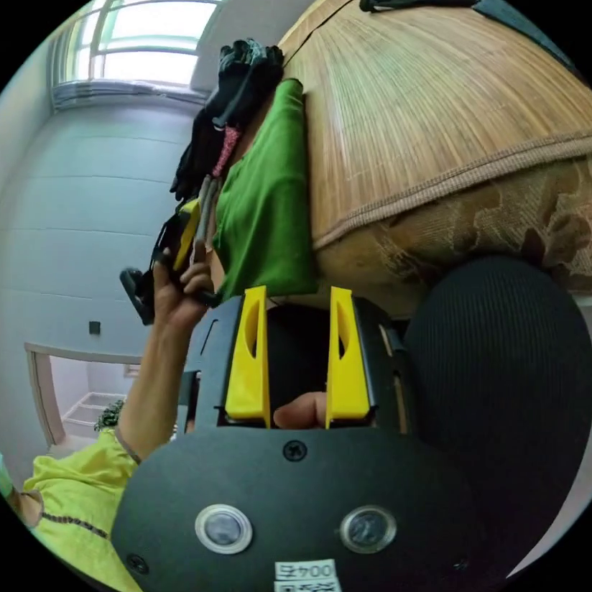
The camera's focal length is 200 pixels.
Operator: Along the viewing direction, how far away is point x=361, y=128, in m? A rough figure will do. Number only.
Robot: 0.17
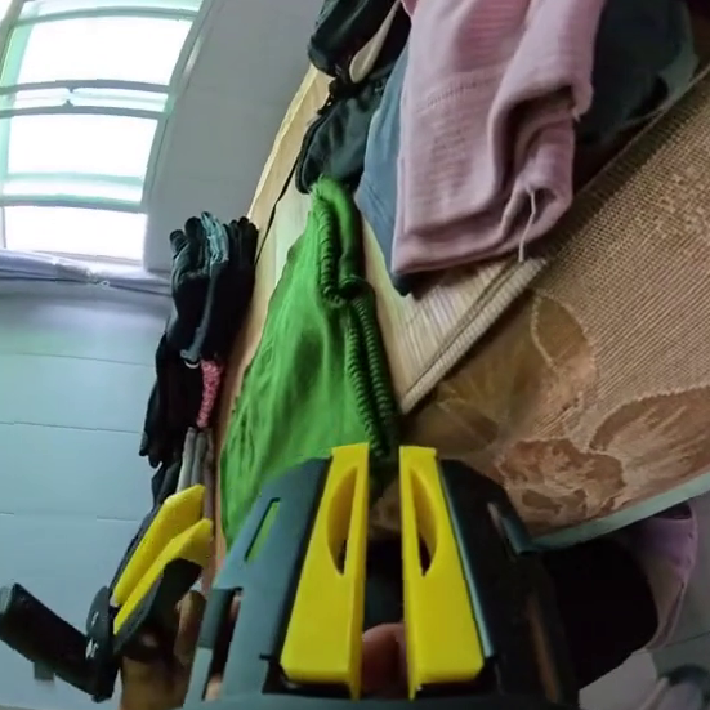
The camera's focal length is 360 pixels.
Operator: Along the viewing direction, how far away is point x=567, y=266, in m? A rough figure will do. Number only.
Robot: 0.12
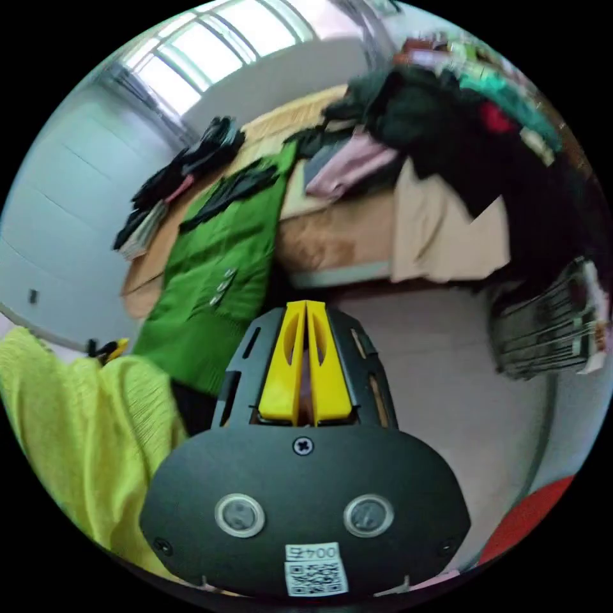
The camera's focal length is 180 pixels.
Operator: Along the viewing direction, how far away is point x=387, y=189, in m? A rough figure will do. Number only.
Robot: 0.28
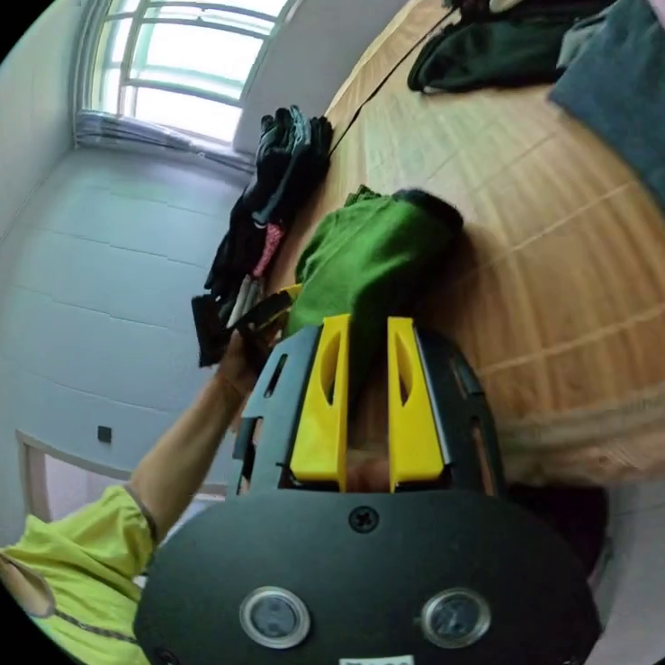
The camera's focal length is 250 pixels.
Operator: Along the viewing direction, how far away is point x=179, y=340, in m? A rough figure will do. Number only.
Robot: 1.73
